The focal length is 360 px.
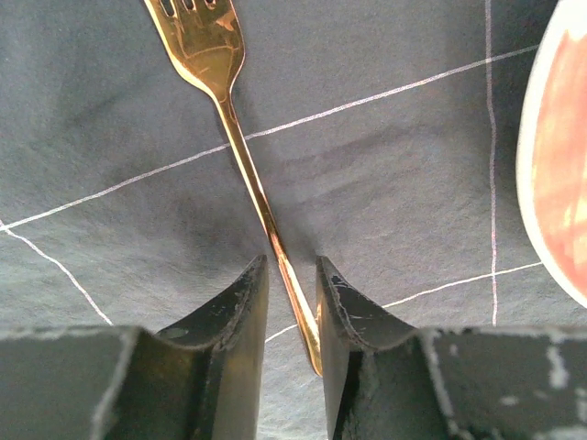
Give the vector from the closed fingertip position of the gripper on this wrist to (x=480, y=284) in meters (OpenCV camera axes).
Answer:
(0.088, 0.011, 0.016)

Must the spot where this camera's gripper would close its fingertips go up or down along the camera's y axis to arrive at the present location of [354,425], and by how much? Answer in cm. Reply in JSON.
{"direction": "down", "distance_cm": 2.1}

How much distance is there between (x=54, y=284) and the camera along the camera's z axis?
14.7 centimetres

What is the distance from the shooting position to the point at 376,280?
0.525ft

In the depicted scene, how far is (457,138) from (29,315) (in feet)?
0.629

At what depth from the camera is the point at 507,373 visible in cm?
3.2

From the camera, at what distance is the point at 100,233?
0.135 meters

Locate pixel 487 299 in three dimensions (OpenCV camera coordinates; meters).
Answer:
(0.092, 0.038, 0.171)

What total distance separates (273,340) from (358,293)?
0.287 feet

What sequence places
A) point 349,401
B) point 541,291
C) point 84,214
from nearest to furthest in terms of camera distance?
point 349,401, point 84,214, point 541,291

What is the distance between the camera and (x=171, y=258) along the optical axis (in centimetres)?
14.3

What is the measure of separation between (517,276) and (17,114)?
207 mm

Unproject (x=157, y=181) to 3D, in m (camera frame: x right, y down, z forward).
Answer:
(-0.050, -0.014, 0.127)

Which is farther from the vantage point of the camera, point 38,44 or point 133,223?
point 133,223

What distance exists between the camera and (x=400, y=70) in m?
0.115

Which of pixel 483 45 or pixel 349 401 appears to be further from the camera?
pixel 483 45

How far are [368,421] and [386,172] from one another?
0.307 ft

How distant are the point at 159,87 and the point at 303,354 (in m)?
0.140

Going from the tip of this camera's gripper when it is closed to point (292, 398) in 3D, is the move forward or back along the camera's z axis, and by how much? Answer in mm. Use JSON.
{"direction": "forward", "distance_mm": 52}

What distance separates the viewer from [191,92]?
0.114 metres

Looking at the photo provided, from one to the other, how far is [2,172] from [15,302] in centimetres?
6.3

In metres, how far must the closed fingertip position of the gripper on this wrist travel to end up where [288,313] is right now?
0.031

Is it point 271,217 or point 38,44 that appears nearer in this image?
point 38,44

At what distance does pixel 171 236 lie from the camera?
5.45 inches

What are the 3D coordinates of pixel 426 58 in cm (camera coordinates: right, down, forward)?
(4.2, -5.2, 11.3)

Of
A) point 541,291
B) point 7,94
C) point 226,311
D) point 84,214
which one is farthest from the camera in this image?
point 541,291

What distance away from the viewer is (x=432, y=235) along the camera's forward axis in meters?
0.149
